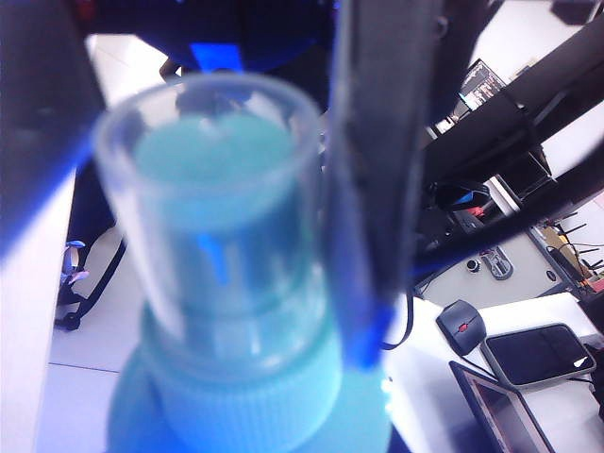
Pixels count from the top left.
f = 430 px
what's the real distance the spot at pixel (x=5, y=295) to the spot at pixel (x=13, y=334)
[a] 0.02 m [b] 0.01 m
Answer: a
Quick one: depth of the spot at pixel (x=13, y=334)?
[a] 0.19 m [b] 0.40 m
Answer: a
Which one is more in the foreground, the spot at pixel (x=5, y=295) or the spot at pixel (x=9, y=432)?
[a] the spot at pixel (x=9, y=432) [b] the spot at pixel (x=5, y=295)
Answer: a
